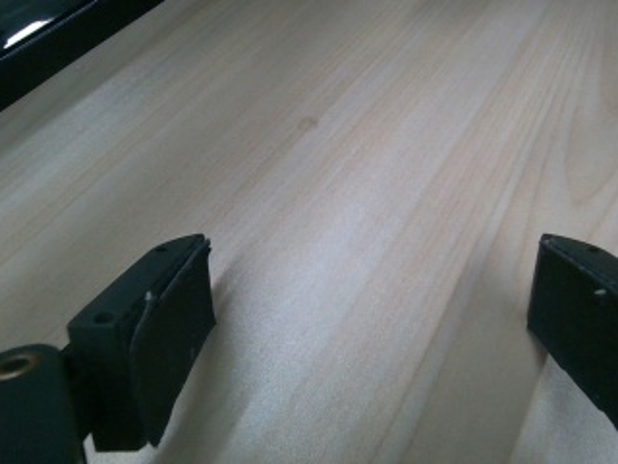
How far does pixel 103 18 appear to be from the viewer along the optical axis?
15.5cm

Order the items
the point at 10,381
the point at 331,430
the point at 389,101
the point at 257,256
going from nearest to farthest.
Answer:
the point at 10,381 → the point at 331,430 → the point at 257,256 → the point at 389,101

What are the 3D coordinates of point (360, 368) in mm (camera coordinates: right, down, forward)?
(12, 33, 100)

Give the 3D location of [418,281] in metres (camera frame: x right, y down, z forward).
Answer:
(0.029, 0.013, 0.110)

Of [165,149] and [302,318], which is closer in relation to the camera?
[302,318]

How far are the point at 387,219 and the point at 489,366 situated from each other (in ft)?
0.15

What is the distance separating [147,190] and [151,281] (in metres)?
0.06

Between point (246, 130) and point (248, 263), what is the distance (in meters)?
0.05

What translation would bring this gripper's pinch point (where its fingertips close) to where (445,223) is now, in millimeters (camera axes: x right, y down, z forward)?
(23, -10, 5)

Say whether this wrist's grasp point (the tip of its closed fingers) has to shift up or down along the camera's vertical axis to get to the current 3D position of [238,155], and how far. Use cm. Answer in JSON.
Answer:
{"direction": "up", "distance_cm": 3.1}

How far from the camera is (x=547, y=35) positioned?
156 mm

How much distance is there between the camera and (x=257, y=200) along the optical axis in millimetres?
123

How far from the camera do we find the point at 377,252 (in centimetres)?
11.4

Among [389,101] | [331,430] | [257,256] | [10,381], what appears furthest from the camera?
[389,101]

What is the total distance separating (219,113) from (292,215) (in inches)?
1.83

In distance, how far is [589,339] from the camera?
72 millimetres

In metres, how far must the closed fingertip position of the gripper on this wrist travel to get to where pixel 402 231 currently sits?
0.01

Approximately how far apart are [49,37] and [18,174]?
0.05 meters

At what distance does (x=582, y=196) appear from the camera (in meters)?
0.12

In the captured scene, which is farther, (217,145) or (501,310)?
(217,145)

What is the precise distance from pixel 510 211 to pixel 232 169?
0.08 m

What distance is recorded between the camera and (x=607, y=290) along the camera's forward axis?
0.07 m

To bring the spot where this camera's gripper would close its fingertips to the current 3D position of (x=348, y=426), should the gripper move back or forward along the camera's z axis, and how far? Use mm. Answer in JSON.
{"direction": "back", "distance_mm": 19}

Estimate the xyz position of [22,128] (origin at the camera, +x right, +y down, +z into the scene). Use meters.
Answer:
(-0.091, -0.033, 0.138)

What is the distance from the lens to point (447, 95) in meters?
0.14

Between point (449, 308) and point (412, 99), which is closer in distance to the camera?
point (449, 308)

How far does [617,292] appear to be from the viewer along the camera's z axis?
6.5 cm
